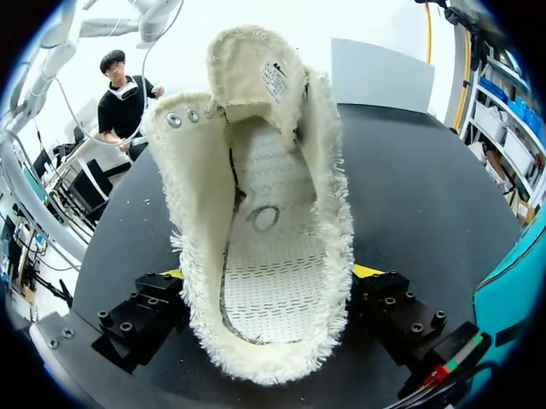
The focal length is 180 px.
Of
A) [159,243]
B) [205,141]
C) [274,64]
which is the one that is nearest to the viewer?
[274,64]

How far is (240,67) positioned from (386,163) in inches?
6.82

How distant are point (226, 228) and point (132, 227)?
119 mm

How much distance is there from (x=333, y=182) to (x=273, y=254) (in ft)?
0.201

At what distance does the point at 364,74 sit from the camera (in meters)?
0.251

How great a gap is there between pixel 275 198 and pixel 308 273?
0.210 ft

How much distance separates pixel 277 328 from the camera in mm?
75

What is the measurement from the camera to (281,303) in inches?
3.34

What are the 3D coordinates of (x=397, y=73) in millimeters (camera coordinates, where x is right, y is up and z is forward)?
(257, 269, 235)

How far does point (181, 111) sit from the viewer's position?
0.090 metres

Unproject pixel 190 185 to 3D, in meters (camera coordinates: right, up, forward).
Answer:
(-0.042, 0.008, 0.084)

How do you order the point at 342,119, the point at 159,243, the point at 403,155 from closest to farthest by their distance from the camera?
the point at 159,243, the point at 403,155, the point at 342,119

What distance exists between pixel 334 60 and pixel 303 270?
34.3 cm

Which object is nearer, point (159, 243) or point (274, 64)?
point (274, 64)

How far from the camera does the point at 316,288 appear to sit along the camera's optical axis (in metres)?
0.088

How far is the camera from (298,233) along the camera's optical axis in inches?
4.50

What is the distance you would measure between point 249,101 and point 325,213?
0.109m

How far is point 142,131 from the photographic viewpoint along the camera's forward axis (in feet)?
0.223

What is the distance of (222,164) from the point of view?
12.8 centimetres

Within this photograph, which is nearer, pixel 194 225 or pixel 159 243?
pixel 194 225

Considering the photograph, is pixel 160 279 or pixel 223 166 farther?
pixel 223 166

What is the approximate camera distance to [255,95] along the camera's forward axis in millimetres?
120

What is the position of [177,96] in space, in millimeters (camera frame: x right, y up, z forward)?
(-60, 66, 86)
